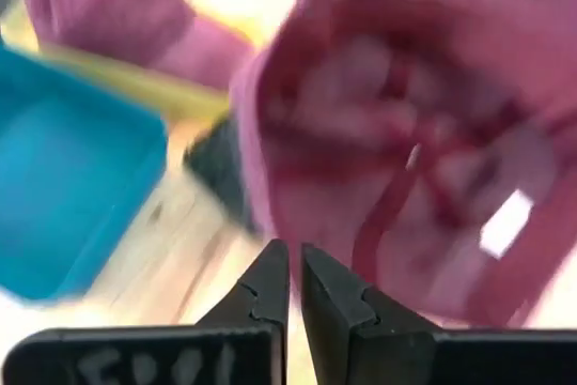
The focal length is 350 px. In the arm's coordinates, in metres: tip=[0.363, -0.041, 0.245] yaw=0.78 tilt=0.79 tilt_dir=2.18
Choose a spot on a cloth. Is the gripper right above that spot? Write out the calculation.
Cloth: pixel (152, 33)
Where the gripper would land: (237, 318)
Error right in the picture ≈ -0.100 m
Error up in the picture ≈ 0.260 m
Picture right, in the arm's axes = (cos(yaw), sin(yaw)) = (cos(0.78), sin(0.78)) = (0.711, 0.703)
Picture up, in the arm's axes = (-sin(yaw), cos(yaw)) = (-0.703, 0.711)
Move = error right · picture right + error up · picture up = -0.100 · (0.711, 0.703) + 0.260 · (-0.703, 0.711) = (-0.254, 0.115) m
New position = tip + move = (0.363, -0.041) + (-0.254, 0.115) = (0.109, 0.074) m
Distance to move = √((-0.254)² + 0.115²) = 0.279 m
Lined up (within 0.02 m)? 0.279 ≥ 0.02, so no
